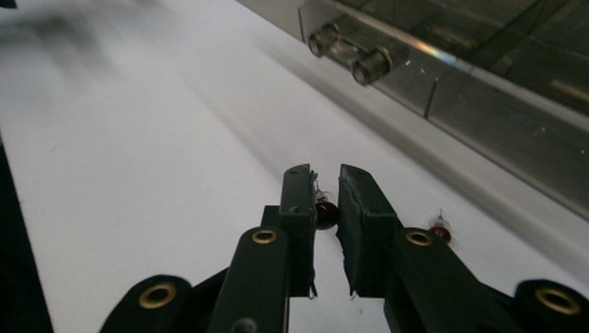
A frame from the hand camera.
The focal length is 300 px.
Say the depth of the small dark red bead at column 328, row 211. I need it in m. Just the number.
0.093
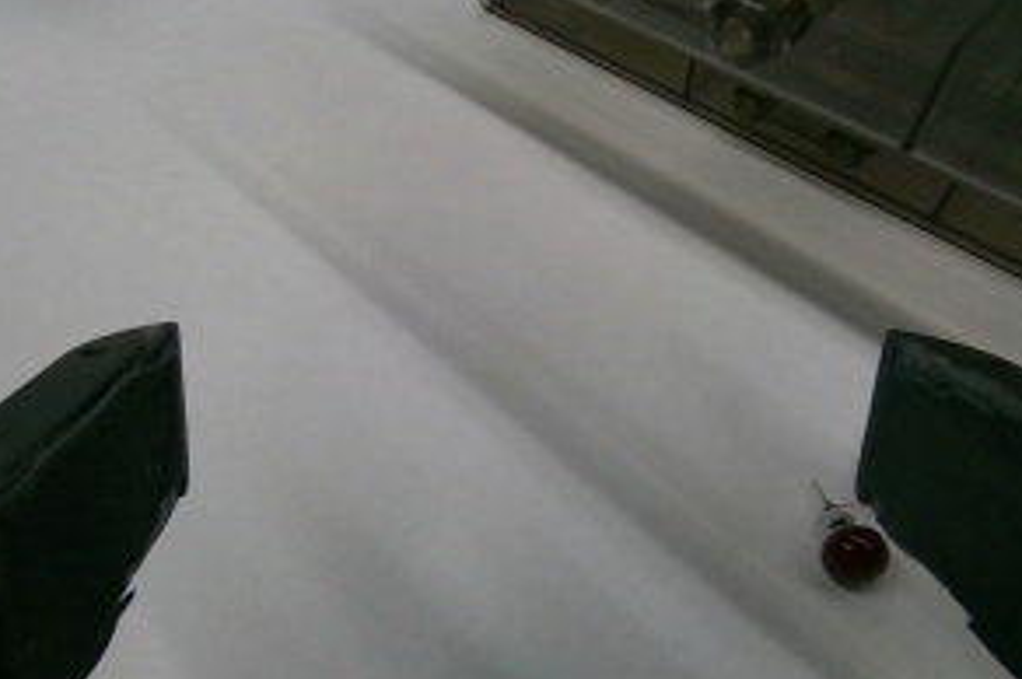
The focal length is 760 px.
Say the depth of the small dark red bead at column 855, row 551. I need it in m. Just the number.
0.135
